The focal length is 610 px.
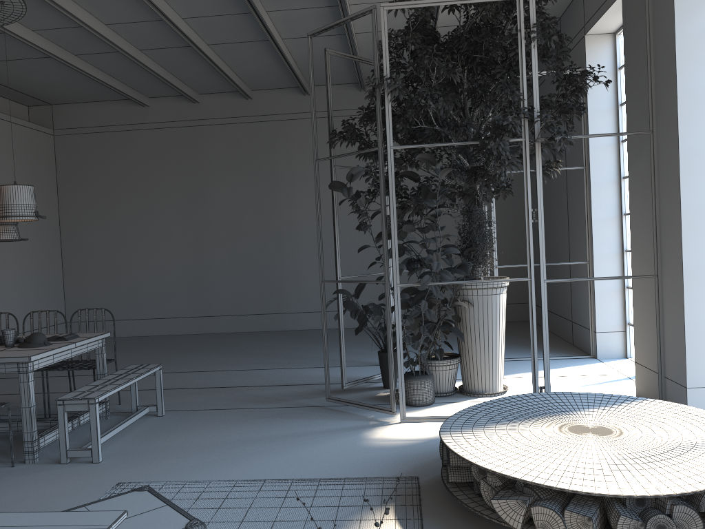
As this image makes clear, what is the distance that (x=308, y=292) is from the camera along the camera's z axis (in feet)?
36.0

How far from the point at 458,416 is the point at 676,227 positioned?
7.28 feet

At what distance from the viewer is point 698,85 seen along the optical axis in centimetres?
439

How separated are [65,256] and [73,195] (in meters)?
1.13

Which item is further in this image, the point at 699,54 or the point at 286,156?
the point at 286,156

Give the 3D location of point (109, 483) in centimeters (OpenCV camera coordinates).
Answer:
(-159, 144, 400)

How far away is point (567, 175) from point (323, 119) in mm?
4573

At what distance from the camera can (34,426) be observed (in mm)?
4491

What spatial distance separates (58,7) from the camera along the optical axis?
6.57 metres

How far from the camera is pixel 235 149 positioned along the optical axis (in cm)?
1097

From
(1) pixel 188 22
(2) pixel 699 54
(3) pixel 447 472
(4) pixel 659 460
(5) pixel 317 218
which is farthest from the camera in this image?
(1) pixel 188 22

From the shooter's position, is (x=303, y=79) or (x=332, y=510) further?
(x=303, y=79)

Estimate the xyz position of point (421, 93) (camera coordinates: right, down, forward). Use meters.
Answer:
(0.58, -1.43, 5.10)

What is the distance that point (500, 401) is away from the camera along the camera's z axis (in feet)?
13.5

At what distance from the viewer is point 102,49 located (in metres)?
8.38

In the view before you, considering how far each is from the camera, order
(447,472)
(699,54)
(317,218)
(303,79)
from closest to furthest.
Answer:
(447,472) < (699,54) < (317,218) < (303,79)

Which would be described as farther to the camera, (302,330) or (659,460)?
(302,330)

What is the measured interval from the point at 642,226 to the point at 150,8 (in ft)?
18.0

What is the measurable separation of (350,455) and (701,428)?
220cm

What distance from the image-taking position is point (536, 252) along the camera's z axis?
10073 millimetres

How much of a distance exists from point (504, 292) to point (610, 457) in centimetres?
282

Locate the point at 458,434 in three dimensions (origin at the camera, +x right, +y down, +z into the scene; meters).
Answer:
(0.61, 0.97, 3.50)

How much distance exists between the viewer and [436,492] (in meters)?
3.59
